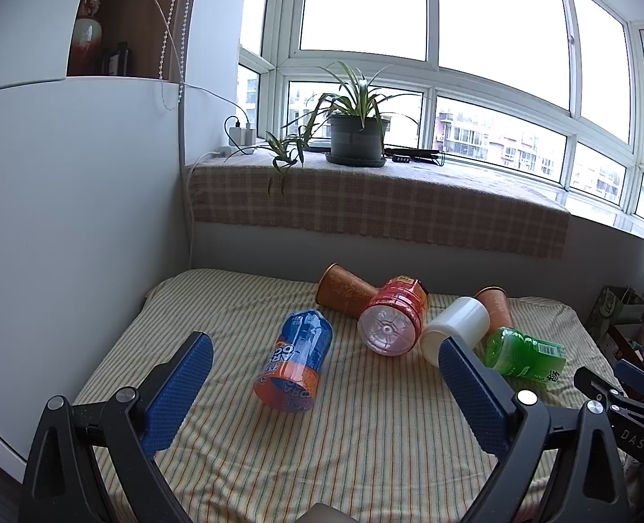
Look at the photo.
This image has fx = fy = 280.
In this picture, how far from the camera is the surface at (370,96)? about 55 cm
Is the surface at (327,82) further away from the camera than the surface at (227,148)? True or false? true
Distance between the surface at (278,26) and the surface at (324,32) please about 21 cm
What's the camera's distance to the surface at (324,32)? about 97 cm
distance from camera to the surface at (278,26)? about 93 cm
What is the depth value of the surface at (485,79)? about 96 cm
Tell me the distance from the viewpoint to the surface at (90,275). about 34 cm
